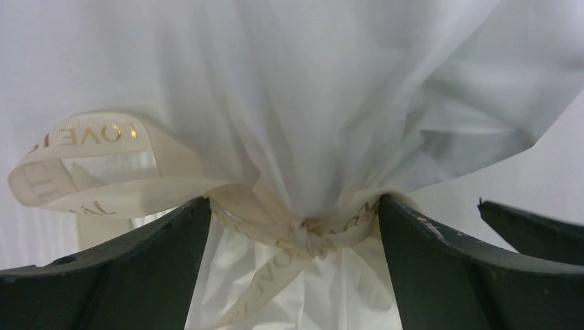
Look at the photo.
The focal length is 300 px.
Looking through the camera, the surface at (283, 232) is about 15.8 cm away.
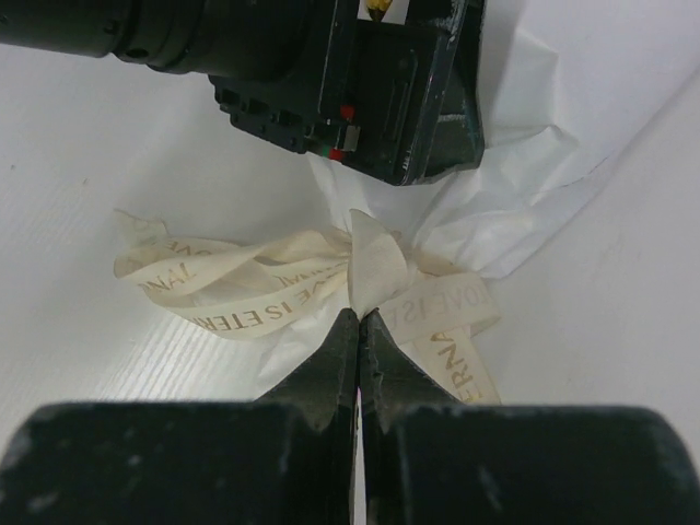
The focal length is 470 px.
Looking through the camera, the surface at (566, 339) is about 26.8 cm away.
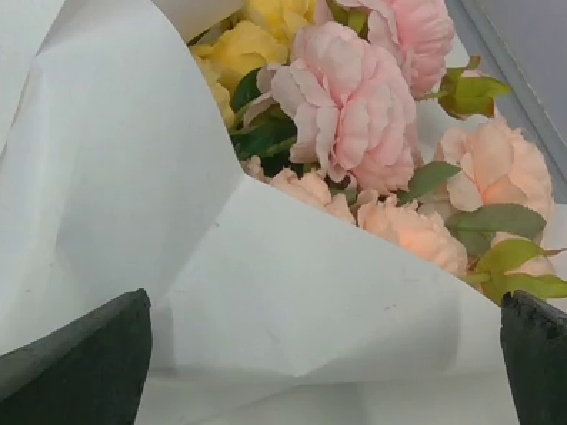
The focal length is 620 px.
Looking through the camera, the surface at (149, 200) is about 16.5 cm away.
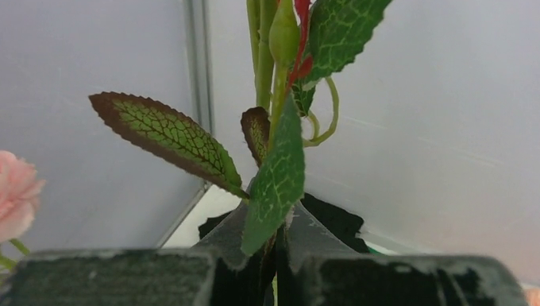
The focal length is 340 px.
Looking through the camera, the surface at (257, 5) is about 9.4 cm away.
